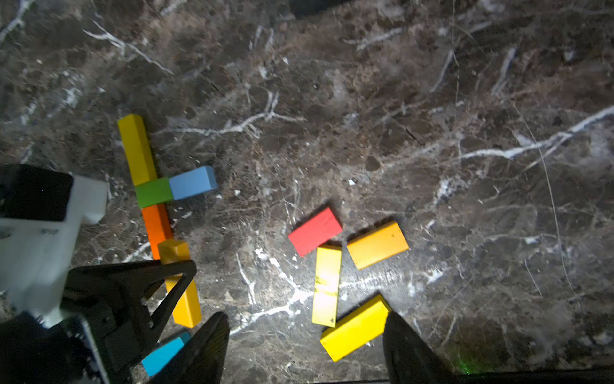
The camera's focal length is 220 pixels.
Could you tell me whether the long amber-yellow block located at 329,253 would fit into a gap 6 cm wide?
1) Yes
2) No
1
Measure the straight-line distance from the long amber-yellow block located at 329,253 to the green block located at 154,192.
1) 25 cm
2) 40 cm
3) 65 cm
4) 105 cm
1
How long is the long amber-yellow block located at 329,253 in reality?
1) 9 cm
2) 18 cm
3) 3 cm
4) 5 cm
1
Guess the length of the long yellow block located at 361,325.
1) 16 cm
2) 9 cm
2
